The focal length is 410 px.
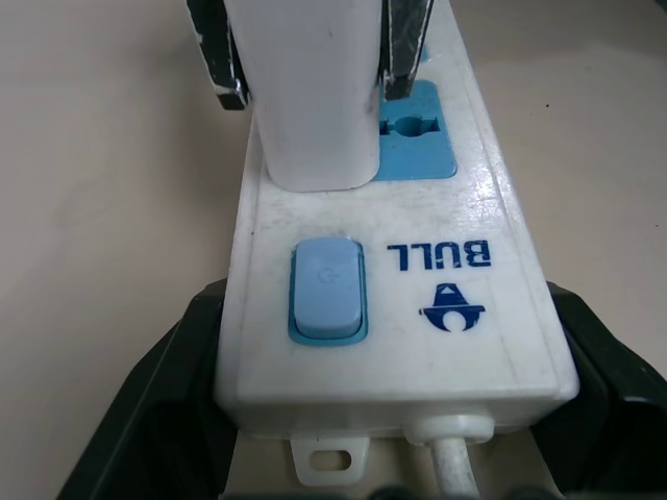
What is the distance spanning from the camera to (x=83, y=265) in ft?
0.39

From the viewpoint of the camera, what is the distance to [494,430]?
0.252 ft

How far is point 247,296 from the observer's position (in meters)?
0.07

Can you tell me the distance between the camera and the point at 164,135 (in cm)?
14.5

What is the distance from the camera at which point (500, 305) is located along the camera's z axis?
69 millimetres

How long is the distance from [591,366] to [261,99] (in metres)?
0.07

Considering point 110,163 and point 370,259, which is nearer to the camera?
point 370,259

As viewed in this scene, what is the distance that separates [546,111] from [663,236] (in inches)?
2.21

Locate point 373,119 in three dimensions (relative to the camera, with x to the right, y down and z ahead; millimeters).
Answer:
(8, -25, 78)

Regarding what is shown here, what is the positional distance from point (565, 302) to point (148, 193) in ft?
0.39

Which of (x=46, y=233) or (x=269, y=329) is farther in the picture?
(x=46, y=233)

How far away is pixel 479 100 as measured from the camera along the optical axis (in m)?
0.10

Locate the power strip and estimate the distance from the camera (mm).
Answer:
(417, 313), 69 mm

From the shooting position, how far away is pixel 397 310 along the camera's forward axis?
70mm

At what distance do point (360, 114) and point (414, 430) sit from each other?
5.6 cm

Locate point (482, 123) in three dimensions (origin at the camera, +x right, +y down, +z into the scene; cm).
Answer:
(3.5, -3.0, 9.6)

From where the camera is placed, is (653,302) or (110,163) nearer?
(653,302)

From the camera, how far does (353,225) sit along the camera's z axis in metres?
0.08
